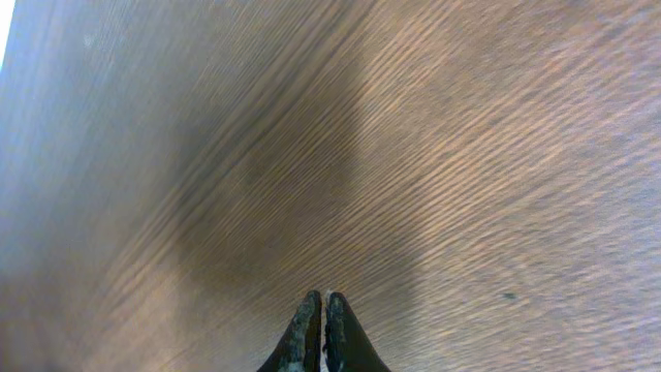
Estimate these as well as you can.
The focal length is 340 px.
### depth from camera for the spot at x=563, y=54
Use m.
about 0.114 meters

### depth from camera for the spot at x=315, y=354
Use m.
about 0.066 meters

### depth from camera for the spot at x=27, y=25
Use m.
about 0.408 meters

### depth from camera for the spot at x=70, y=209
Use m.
about 0.370 meters

